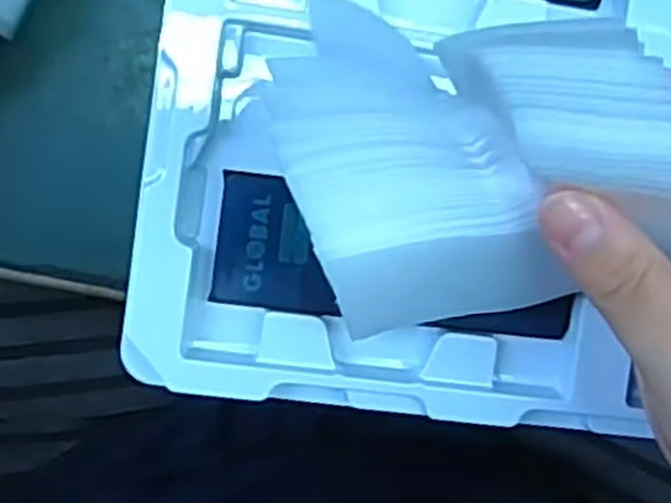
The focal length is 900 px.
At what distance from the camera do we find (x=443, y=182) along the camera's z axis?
0.219 metres

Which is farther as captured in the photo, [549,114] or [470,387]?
[470,387]

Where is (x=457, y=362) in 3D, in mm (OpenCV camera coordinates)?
(37, 33, 273)

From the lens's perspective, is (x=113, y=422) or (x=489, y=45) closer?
(x=489, y=45)

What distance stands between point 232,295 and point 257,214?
0.025 m

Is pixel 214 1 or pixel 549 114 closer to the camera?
pixel 549 114

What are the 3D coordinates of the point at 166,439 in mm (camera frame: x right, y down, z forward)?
(-75, 83, 407)

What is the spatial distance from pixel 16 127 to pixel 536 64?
195 mm

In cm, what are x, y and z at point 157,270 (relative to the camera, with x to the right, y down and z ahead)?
(-5.0, 0.5, 25.9)

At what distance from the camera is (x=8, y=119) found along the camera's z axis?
0.307 meters

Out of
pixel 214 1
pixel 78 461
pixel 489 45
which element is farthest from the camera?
pixel 78 461

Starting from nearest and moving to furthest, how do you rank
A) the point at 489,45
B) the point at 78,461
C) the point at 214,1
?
the point at 489,45 < the point at 214,1 < the point at 78,461

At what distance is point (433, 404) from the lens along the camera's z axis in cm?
27.2

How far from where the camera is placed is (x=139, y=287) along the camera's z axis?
26.0cm

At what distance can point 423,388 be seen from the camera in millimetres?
271

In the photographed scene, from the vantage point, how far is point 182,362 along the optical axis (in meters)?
0.262

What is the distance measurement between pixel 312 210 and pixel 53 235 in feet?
0.397

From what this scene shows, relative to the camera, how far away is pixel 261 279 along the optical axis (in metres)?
0.266

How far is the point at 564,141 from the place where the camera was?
195mm

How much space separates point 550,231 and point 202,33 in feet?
0.367

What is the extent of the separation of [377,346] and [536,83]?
0.383ft

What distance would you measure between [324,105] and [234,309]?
75mm

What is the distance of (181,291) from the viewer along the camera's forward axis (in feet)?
0.852
